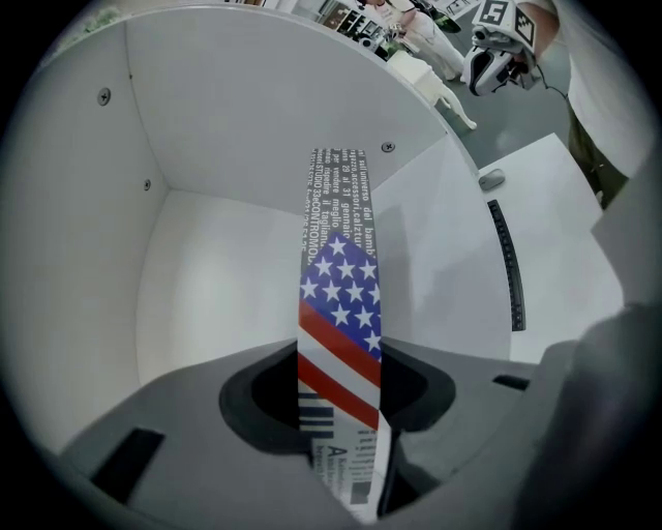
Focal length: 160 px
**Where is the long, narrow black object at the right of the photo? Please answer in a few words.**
On the white surface

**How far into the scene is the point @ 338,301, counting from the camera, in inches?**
approx. 3.2 inches

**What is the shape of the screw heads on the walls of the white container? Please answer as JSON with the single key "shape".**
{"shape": "round"}

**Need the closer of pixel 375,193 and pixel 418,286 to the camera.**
pixel 418,286

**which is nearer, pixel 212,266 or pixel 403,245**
pixel 403,245

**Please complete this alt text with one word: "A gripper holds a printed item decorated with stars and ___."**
Stripes

